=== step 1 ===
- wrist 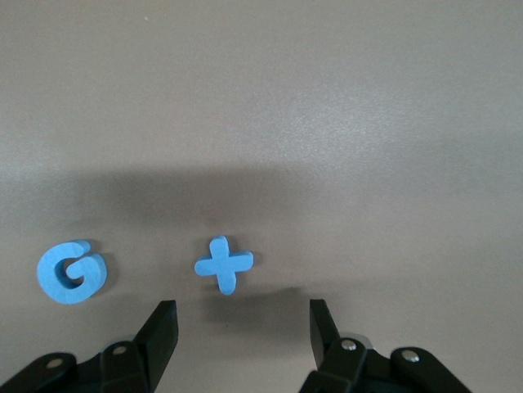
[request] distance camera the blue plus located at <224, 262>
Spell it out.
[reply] Sixteen centimetres.
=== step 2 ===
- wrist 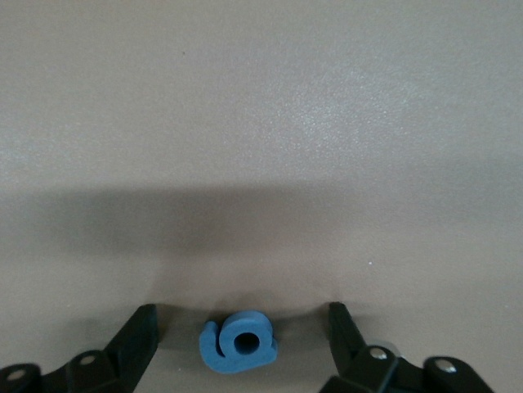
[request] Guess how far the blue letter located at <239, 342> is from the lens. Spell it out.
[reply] Fourteen centimetres.
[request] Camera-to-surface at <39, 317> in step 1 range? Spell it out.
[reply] Seventeen centimetres.
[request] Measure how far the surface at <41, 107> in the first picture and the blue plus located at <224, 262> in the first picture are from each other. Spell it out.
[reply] Twelve centimetres.
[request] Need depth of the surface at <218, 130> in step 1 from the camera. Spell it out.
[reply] Sixteen centimetres.
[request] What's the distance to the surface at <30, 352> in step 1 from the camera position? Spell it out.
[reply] Seventeen centimetres.
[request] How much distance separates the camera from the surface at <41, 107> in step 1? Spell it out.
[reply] Sixteen centimetres.
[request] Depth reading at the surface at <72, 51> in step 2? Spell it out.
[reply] Thirteen centimetres.
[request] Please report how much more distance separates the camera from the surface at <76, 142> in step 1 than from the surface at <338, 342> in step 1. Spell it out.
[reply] Five centimetres.
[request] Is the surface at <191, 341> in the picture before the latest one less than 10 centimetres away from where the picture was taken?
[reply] No.
